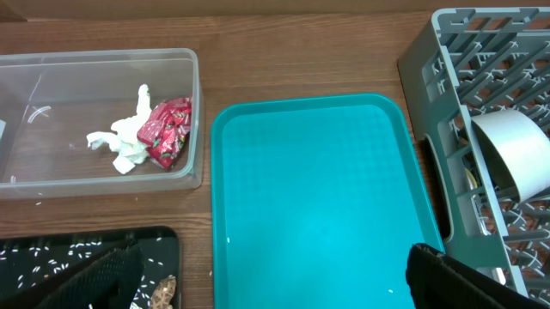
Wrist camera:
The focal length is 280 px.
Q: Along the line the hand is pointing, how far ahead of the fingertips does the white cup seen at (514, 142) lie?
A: Depth-wise, along the approach, the white cup seen at (514, 142) lies in front of the fingers by 20.6 cm.
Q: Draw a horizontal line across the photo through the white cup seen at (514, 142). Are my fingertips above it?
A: No.
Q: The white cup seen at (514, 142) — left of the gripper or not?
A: no
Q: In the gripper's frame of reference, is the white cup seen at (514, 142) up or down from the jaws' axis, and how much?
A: The TCP, moving up or down in the tool frame to center on the white cup seen at (514, 142), needs to go 4.8 cm down.
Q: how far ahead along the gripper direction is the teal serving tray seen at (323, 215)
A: For the fingertips to be even with the teal serving tray seen at (323, 215), the arm must advance 24.6 cm.
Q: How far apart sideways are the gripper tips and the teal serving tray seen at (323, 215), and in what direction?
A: The lateral move that lines the hand up with the teal serving tray seen at (323, 215) is 6.8 cm right.
